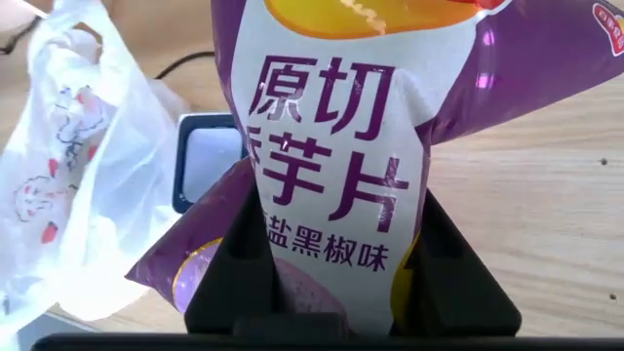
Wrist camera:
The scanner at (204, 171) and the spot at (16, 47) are 77.3 cm apart.
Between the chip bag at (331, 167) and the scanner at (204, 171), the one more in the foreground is the chip bag.
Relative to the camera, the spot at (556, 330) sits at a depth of 20.1 cm.
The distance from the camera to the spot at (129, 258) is 28.4 cm.
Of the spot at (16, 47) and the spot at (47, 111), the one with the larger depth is the spot at (16, 47).
